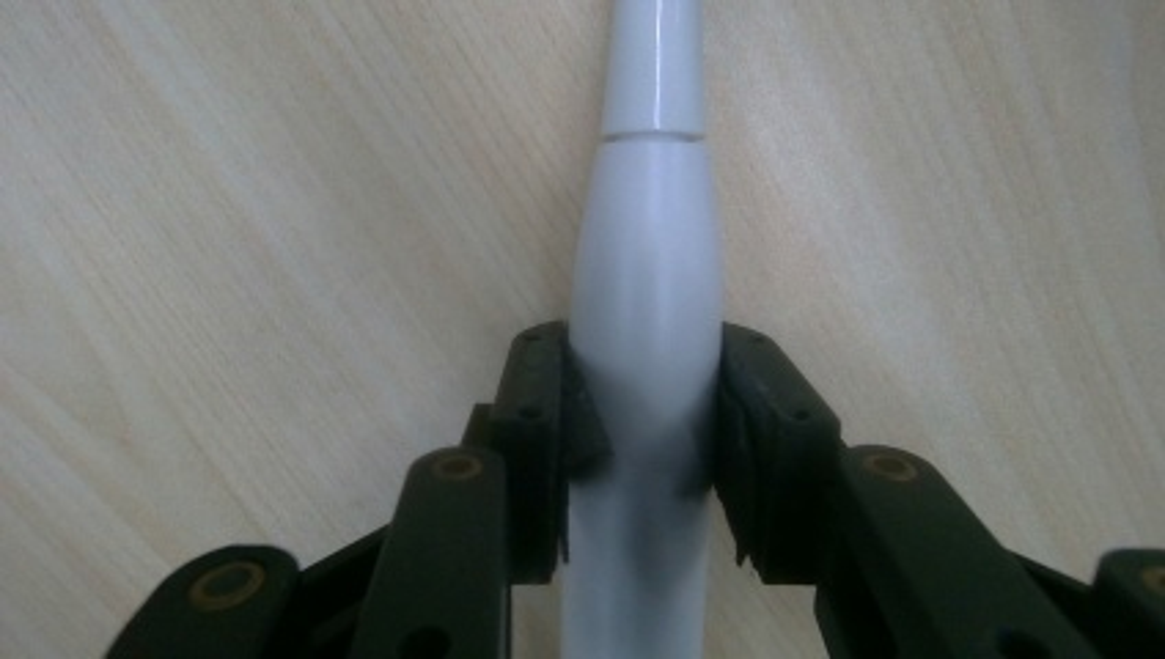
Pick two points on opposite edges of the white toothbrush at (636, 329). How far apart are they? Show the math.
Real size ~ 2.2 cm
Opposite edges: (569, 328), (721, 331)
Size in pixels = sqrt((721 - 569)**2 + (331 - 328)**2) = 152 px
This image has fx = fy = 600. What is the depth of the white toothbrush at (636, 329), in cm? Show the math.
Depth = focal length * real size / size in pixels = 600 * 2.2 / 152 = 8.7 cm
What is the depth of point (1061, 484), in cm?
12.1
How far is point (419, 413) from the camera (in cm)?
11.7
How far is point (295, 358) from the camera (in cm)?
11.5
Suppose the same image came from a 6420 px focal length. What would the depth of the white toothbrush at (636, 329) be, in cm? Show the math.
Depth = focal length * real size / size in pixels = 6420 * 2.2 / 152 = 92.9 cm
